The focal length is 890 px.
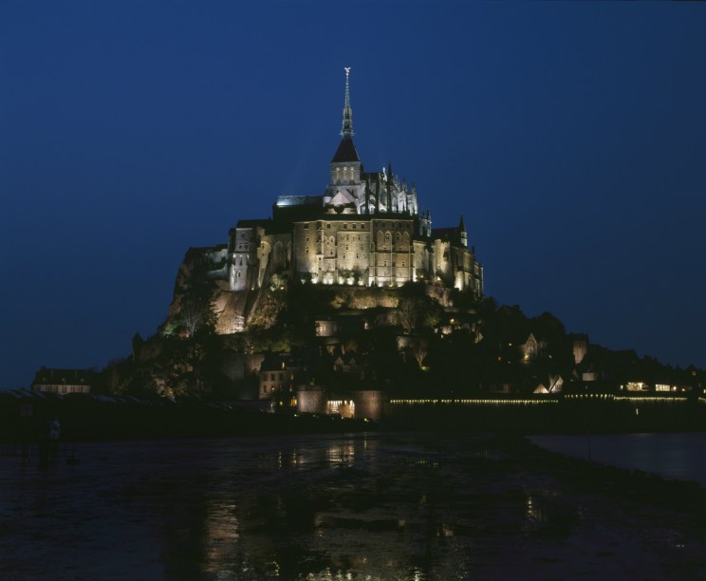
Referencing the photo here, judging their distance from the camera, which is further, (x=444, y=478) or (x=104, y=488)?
(x=444, y=478)

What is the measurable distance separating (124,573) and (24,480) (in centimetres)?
1488

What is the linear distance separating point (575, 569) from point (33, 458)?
29.0 meters

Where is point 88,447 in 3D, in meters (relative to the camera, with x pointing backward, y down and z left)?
(-48.19, 8.49, 14.29)

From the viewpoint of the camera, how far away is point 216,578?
13.2 meters

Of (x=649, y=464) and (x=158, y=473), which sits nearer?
(x=158, y=473)

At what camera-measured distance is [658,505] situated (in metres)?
23.9

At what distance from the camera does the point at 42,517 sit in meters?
18.9

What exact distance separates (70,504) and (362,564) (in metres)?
9.80

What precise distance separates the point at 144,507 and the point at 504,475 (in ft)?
52.8

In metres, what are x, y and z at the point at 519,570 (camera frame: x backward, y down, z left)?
(-14.03, 4.40, -2.62)

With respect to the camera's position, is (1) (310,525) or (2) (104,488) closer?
(1) (310,525)

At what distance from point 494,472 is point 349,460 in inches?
327

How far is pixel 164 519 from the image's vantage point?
1931 centimetres

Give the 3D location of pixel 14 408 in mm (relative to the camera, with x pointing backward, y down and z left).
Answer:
(-62969, 8349, 23906)

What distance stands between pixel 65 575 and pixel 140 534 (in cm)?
424

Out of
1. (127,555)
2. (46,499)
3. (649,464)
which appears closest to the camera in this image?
(127,555)

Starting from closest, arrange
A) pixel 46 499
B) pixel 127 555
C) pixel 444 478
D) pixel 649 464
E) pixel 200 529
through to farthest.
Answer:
pixel 127 555
pixel 200 529
pixel 46 499
pixel 444 478
pixel 649 464

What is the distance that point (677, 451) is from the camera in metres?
64.8

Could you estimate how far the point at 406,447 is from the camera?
54.3 m

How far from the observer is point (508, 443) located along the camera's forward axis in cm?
6072

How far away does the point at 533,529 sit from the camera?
1856 cm

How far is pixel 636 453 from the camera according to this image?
6053 cm
